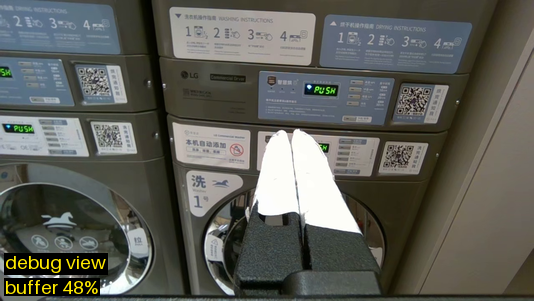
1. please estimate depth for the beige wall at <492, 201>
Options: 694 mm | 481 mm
694 mm
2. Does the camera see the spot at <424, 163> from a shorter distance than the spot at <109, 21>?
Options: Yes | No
No
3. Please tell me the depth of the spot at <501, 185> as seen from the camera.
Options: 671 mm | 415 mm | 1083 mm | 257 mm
671 mm
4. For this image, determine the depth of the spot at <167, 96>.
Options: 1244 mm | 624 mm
624 mm
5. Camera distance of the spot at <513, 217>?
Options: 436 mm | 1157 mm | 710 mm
710 mm
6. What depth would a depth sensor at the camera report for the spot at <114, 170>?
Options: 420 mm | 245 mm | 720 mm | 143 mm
720 mm
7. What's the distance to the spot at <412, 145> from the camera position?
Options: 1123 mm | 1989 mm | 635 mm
635 mm
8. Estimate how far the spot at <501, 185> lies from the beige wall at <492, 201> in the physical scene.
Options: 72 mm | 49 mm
49 mm
